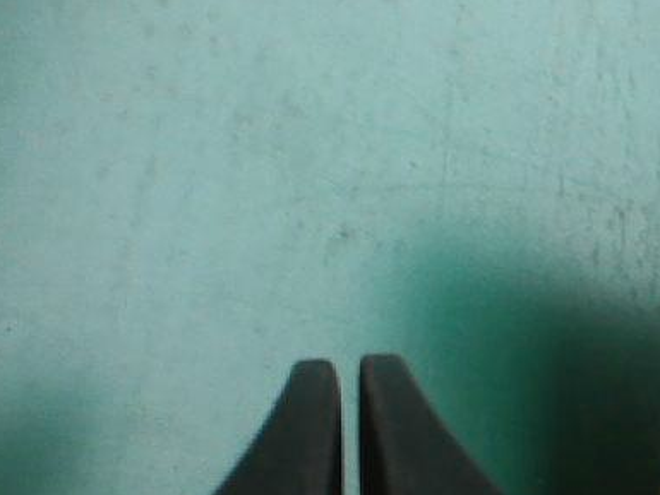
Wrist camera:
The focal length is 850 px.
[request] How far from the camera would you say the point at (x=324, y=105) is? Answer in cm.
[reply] Close to 26.3 cm.
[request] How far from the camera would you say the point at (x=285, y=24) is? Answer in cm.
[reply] Close to 26.1 cm.
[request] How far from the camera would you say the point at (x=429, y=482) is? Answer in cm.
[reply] Close to 8.5 cm.
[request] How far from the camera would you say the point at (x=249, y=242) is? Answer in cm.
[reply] Close to 24.0 cm.
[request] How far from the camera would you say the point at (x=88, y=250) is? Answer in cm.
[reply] Close to 21.8 cm.
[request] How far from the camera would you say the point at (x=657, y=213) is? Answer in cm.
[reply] Close to 32.9 cm.
